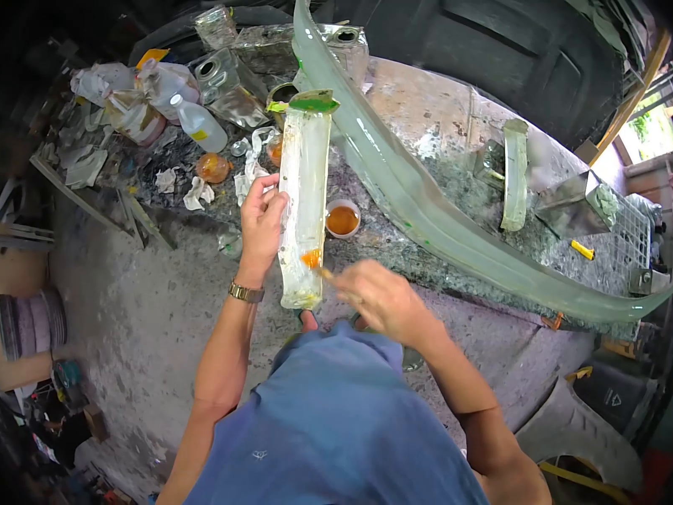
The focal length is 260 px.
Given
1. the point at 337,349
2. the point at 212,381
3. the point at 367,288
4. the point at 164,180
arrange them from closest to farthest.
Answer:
1. the point at 367,288
2. the point at 212,381
3. the point at 337,349
4. the point at 164,180

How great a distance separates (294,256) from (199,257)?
1470mm

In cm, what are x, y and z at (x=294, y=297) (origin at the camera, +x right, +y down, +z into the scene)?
(-5.8, 6.2, 34.8)

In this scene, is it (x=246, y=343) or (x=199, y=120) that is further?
(x=199, y=120)

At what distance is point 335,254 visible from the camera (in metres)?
0.660

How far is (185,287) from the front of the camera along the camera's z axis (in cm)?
150.0

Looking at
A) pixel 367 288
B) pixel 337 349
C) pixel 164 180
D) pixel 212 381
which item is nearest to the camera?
pixel 367 288

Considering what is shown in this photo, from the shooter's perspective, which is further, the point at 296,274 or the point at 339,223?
the point at 339,223

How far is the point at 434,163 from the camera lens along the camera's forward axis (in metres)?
0.663

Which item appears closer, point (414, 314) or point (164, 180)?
point (414, 314)

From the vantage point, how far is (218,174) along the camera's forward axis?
2.111 feet

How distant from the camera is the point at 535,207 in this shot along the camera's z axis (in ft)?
2.059

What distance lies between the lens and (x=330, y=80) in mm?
447

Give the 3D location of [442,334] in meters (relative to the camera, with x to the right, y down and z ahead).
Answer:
(0.133, 0.104, 0.294)

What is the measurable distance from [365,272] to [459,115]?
0.702 metres

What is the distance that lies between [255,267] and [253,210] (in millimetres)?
73

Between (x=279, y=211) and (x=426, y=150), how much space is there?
0.537 meters

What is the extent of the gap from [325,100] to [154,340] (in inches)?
77.13

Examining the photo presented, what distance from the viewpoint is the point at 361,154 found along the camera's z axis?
1.691 feet

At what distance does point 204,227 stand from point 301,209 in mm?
1467

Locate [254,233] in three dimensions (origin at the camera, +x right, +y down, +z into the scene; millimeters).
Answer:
(-106, -24, 319)

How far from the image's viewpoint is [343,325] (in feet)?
2.019

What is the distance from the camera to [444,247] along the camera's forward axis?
1.971 ft
